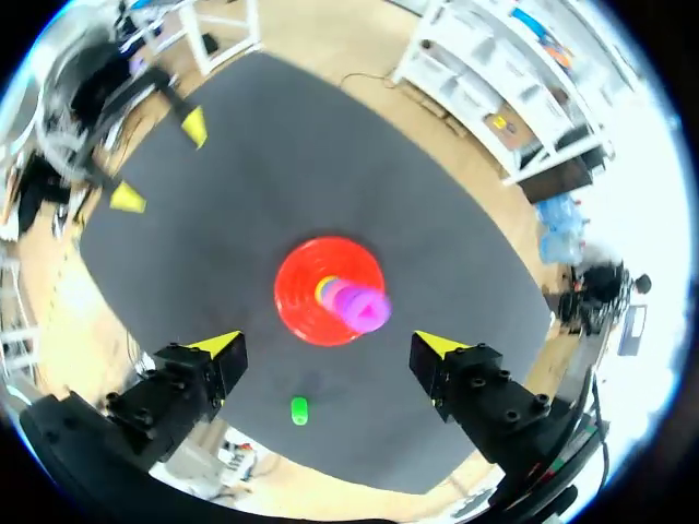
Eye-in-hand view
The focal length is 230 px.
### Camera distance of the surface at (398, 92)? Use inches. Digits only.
47.4

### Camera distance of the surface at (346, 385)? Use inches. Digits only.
14.0

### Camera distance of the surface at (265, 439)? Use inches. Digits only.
12.7

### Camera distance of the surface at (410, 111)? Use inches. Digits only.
47.1

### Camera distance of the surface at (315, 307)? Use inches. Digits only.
13.3

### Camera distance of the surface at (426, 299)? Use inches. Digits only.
15.4

